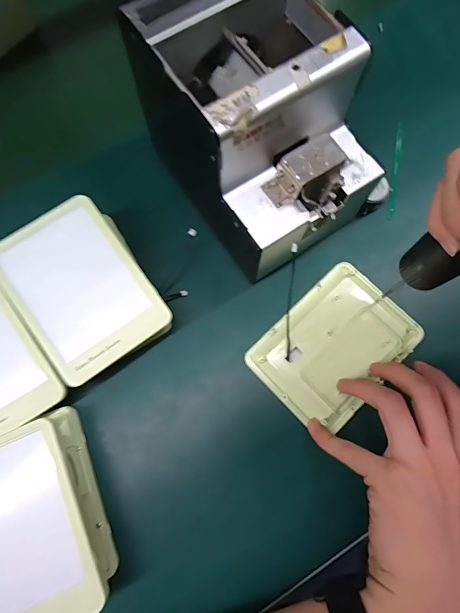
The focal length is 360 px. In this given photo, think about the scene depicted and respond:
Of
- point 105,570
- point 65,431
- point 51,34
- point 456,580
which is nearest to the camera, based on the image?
point 456,580

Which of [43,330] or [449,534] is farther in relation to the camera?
[43,330]

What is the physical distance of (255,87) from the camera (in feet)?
0.75

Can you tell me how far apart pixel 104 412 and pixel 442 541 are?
262 mm

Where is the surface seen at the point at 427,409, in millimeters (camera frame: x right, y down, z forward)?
(138, 72, 253)

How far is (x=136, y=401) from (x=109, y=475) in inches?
2.53

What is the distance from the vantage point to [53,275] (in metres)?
0.33

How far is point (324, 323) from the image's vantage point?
31.8 cm

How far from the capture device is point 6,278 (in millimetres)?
297

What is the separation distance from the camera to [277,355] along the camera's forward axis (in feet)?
1.03

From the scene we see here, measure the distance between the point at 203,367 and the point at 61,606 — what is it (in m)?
0.19

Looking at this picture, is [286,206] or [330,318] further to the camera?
[330,318]

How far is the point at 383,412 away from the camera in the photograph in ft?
0.85

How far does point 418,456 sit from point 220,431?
0.493 ft

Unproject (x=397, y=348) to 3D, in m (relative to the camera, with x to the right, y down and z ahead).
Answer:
(0.146, 0.036, 0.316)

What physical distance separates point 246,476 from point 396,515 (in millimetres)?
120

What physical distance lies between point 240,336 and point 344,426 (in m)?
0.12

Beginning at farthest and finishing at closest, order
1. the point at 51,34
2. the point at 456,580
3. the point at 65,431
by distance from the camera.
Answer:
the point at 51,34 > the point at 65,431 > the point at 456,580

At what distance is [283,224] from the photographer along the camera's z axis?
0.28 metres

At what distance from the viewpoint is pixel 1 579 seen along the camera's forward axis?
0.27 metres

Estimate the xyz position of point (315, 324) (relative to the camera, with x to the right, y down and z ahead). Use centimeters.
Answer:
(7.4, 1.6, 31.7)

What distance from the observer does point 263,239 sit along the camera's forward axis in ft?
0.90

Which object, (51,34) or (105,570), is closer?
(105,570)
